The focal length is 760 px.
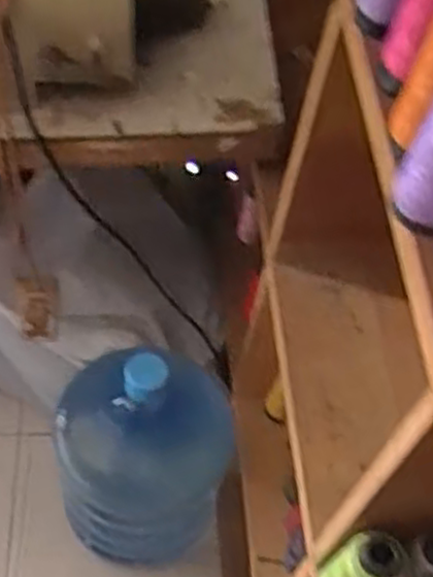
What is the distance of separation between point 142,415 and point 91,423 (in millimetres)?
87

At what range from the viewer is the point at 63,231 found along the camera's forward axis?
48.38 inches

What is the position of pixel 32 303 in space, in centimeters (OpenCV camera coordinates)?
(-25.7, 2.1, 105.4)

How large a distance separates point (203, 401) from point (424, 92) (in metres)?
0.674

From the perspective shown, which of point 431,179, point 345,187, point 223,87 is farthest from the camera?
point 223,87

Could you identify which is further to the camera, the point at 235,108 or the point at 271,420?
the point at 271,420

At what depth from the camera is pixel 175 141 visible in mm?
874

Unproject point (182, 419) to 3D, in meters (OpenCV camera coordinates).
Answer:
(-0.047, 0.185, 1.059)

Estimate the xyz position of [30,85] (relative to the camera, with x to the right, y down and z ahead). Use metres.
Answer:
(-0.206, -0.222, 0.862)

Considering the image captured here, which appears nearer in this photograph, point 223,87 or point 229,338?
point 223,87

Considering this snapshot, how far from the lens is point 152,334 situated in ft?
4.162

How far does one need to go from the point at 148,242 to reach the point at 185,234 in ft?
0.210

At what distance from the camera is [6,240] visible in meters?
1.232

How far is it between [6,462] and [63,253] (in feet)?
1.360

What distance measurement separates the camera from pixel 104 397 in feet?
3.550

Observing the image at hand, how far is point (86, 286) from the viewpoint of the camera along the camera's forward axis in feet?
4.136

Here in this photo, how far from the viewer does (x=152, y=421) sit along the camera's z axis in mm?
1063

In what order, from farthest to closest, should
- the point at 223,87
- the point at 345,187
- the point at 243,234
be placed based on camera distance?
the point at 243,234
the point at 223,87
the point at 345,187

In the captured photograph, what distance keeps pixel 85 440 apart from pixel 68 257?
313mm

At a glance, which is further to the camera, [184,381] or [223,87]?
[184,381]

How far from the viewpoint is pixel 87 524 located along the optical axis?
1126mm

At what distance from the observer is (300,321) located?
831 mm

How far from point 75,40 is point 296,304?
0.365 metres
